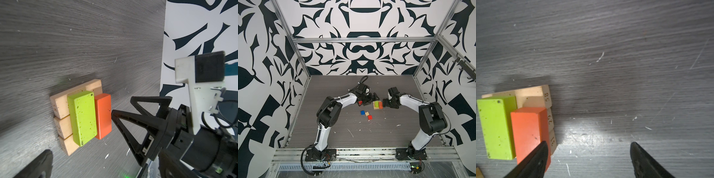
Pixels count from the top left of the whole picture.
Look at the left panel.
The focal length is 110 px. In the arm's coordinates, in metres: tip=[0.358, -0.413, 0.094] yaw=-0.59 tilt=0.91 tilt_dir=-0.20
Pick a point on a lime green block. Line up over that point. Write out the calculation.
Lime green block: pixel (82, 116)
Going straight down, the gripper lands at: (64, 132)
Error right in the image: about 0.014 m
Error up in the image: about 0.018 m
Image right, in the arm's axes = (cos(yaw), sin(yaw)) = (cos(-0.59), sin(-0.59)) = (0.831, -0.556)
Image up, in the arm's axes = (-sin(yaw), cos(yaw)) = (0.556, 0.831)
Move = error right * image right + error up * image up = 0.014 * (0.831, -0.556) + 0.018 * (0.556, 0.831) = (0.022, 0.007) m
Goal = tip + move = (0.358, -0.413) + (0.022, 0.007) = (0.380, -0.406) m
Distance to move = sqrt(0.022^2 + 0.007^2) = 0.023 m
Lined up to begin with (within 0.02 m)? 0.023 >= 0.02, so no
